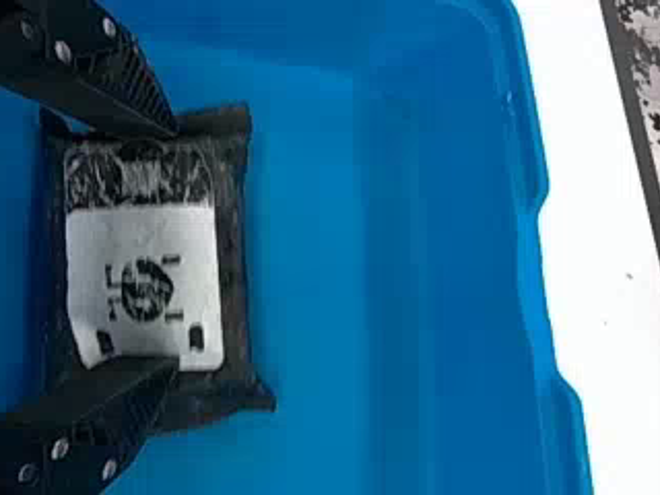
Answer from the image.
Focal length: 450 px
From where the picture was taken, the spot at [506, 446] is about 189 millimeters away.
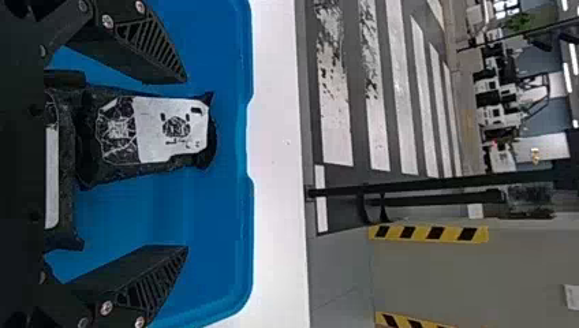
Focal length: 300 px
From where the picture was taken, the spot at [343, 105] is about 2203 millimeters away.
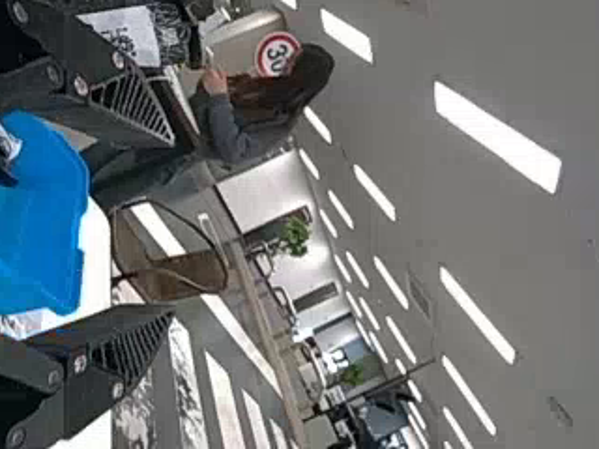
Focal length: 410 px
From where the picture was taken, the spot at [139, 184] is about 1438 millimeters away.
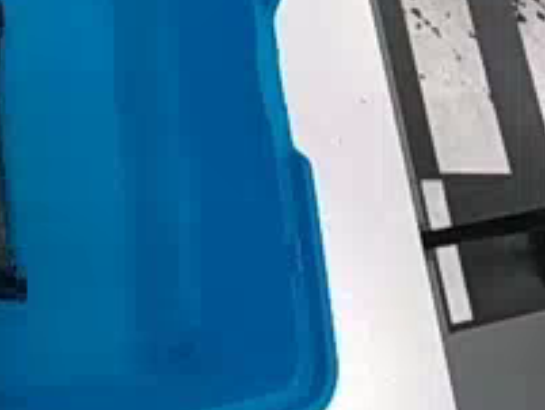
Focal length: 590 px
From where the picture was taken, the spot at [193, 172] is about 314 millimeters away.
